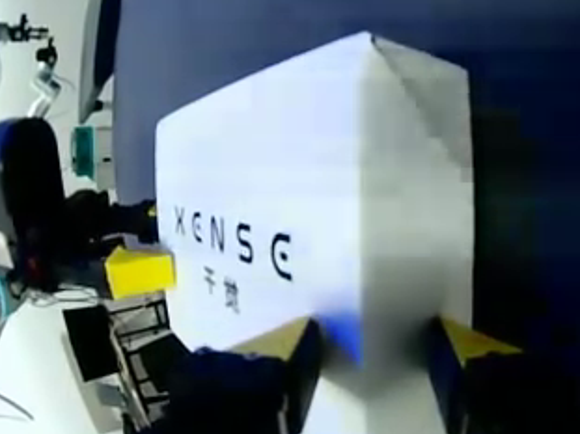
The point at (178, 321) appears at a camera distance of 25.6 centimeters.
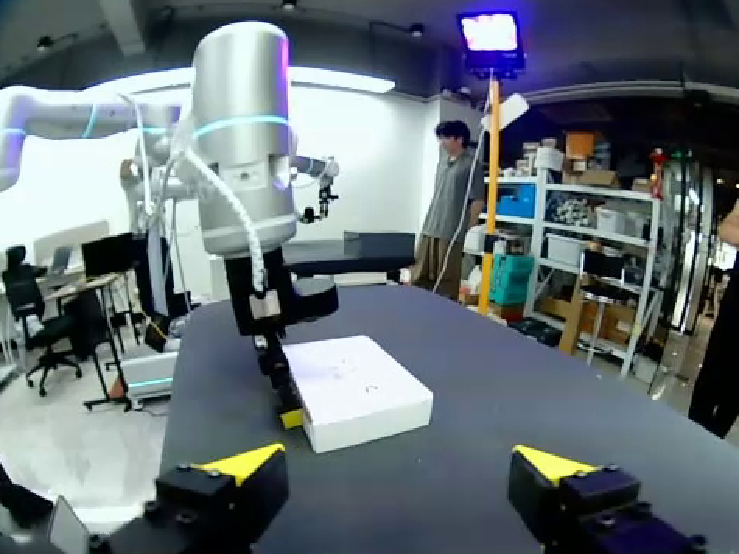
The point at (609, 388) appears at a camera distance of 42.6 centimeters.
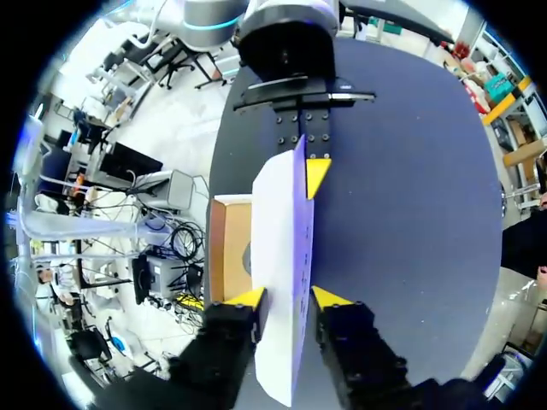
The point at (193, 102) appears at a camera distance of 133.6 centimeters.
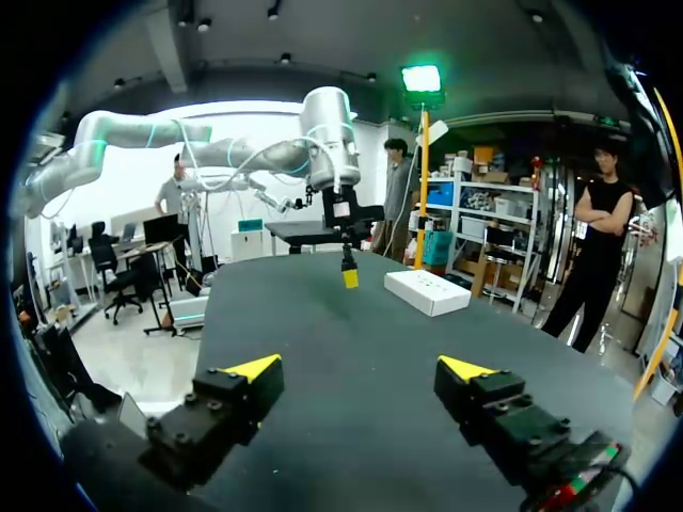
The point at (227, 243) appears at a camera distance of 280.4 centimeters.
